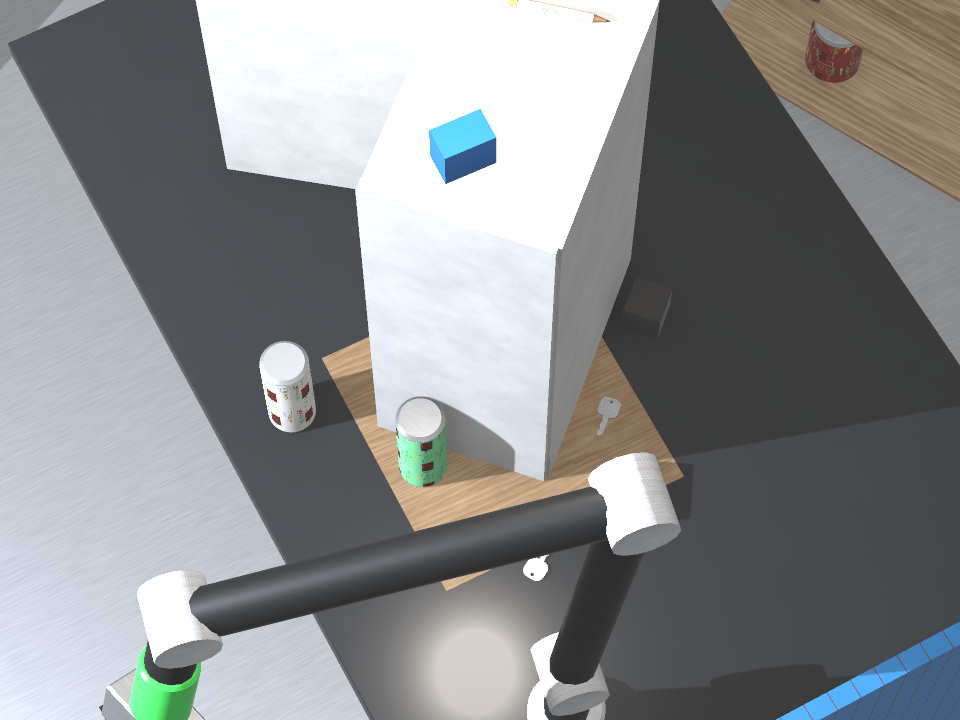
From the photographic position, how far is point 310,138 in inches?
113.96

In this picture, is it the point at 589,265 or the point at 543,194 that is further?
the point at 589,265

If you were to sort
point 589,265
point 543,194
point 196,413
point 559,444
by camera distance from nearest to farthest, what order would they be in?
point 543,194, point 589,265, point 559,444, point 196,413

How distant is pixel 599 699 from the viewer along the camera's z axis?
8.446ft

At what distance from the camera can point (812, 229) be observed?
2.964 meters

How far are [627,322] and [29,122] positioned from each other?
4.968 ft

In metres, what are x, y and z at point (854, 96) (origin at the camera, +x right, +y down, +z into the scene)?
(0.597, -0.420, 4.088)

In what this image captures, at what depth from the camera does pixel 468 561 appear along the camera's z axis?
221.3cm

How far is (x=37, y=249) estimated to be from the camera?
398.3cm

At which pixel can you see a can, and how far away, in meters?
[421, 441], 2.711 meters

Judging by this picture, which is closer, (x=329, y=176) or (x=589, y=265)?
(x=589, y=265)

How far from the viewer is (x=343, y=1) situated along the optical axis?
103.24 inches

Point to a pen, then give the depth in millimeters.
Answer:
[557,10], 2440 millimeters

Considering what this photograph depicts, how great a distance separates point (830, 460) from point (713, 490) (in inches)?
5.34

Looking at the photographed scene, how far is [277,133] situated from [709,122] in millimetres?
516

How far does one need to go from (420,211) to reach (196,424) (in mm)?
1562

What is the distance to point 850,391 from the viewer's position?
9.441ft

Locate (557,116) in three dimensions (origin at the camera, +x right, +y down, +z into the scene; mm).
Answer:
(72, -228, 2401)

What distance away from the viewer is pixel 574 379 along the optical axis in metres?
2.777
